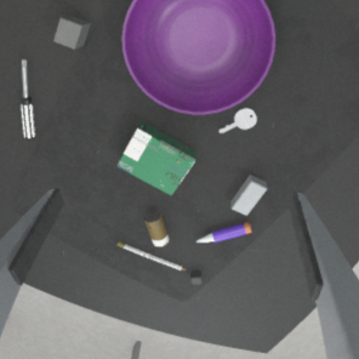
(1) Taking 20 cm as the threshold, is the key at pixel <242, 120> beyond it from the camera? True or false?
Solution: true
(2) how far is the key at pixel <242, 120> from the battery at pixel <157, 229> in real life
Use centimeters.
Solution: Roughly 20.4 cm in a straight line.
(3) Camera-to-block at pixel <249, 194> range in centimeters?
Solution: Somewhere near 44.9 cm.
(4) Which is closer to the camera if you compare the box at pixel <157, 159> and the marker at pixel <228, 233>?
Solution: The closer one is the box.
